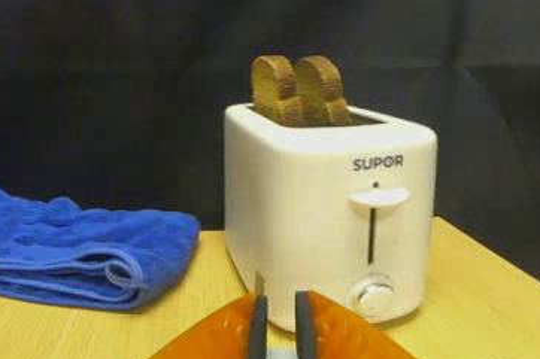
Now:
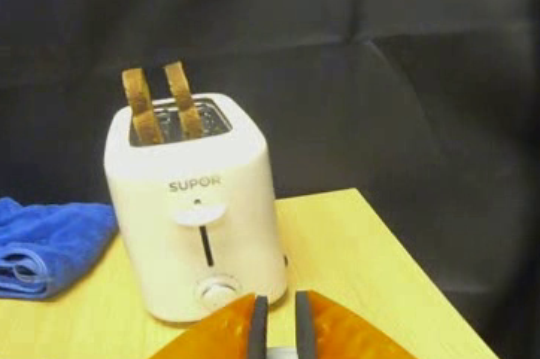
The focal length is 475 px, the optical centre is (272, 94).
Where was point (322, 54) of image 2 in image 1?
[424, 76]
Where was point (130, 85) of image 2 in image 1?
[278, 68]
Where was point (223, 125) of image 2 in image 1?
[372, 120]
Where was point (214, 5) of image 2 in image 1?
[328, 13]
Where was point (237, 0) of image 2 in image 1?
[351, 12]
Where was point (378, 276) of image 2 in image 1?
[501, 289]
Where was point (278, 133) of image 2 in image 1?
hidden
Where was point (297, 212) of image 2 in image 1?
hidden
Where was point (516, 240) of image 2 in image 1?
out of view
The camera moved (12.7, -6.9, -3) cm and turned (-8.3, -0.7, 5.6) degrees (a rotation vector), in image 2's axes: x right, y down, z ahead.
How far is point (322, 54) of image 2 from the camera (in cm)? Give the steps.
Match in image 1: (424, 76)
Lens distortion: too large to triangulate
Estimated depth ≈ 59.1 cm
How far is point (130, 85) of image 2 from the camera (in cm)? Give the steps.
Match in image 1: (278, 68)
Lens distortion: small
Corrected for the turn = (278, 68) rotated by (8.3, 0.7, -5.6) degrees = (278, -3)
Parallax in x = 278 - 130 = 148 px
Pixels from centre = 278 - 272 = 6 px
Depth = (focal length * move right - pixels from centre * move ahead) / parallax = (475 * 12.7 - 6 * (-3)) / 148 = (6032.5 - (-18)) / 148 = 6050.5 / 148 = 40.9 cm
